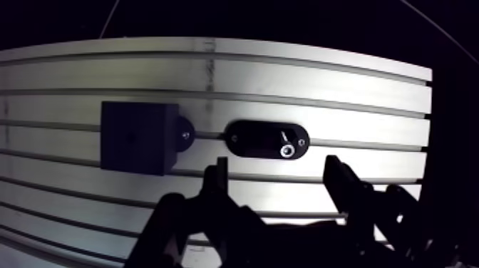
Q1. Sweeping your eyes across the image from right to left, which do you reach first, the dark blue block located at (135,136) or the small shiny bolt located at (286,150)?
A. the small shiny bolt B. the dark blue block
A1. A. the small shiny bolt

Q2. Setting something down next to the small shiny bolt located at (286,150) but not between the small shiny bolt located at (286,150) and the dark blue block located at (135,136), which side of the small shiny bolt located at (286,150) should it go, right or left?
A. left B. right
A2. B. right

